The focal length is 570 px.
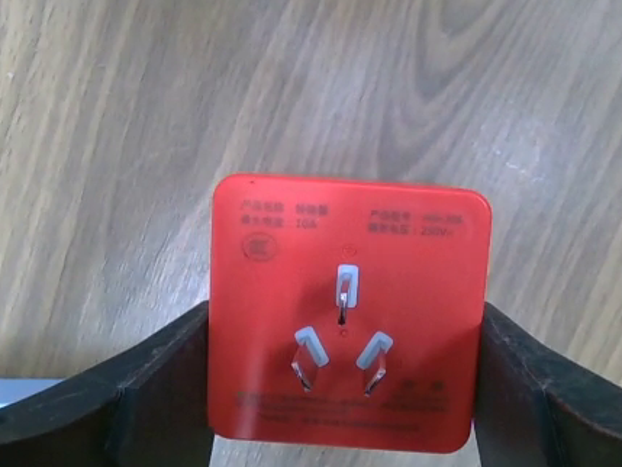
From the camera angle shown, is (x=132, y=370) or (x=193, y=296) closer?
(x=132, y=370)

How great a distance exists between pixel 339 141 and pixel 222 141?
0.037m

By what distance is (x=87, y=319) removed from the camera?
188mm

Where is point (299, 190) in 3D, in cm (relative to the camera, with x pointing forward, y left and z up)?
(12.0, 0.2, 0.9)

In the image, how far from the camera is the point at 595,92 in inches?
6.90

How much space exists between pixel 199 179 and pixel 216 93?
27 millimetres

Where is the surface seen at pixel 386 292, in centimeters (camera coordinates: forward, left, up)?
(12.0, -1.6, -1.3)

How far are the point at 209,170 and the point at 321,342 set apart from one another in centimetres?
8.2

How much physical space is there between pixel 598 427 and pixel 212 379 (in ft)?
0.283

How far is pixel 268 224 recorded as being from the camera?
121mm

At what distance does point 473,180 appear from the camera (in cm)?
17.9

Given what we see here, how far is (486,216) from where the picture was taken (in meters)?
0.118

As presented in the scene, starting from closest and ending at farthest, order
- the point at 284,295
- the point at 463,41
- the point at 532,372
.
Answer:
the point at 532,372 → the point at 284,295 → the point at 463,41

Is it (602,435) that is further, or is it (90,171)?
(90,171)

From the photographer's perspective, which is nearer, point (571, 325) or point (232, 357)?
point (232, 357)

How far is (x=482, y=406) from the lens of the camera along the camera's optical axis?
120 mm

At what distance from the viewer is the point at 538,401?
79 millimetres

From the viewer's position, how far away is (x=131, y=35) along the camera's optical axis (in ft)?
0.593

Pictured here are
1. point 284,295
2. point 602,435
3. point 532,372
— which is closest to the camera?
point 602,435

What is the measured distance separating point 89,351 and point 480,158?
0.141m

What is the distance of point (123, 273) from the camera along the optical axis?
0.612 feet

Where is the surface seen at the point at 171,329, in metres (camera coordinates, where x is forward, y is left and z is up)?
(0.122, 0.029, -0.020)

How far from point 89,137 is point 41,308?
57mm
